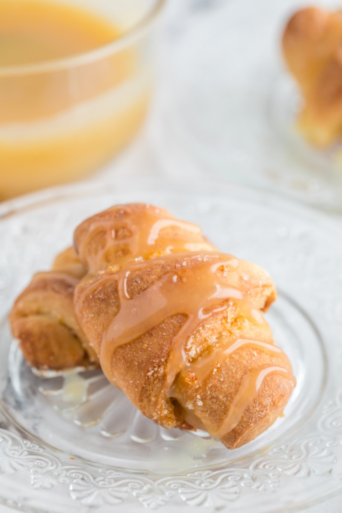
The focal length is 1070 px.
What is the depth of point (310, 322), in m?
0.413
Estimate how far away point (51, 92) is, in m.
0.479
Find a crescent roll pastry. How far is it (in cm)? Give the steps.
Location: (162, 322)
Edge pixels: (55, 261), (289, 396)
Apparent size = √((289 - 55)² + (396 - 261)²) = 270 px
True size ≈ 9.0 cm
Distance from the camera = focal length · true size / apparent size = 1070 · 9.0 / 270 = 35.7 cm
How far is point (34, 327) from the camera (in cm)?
38.7
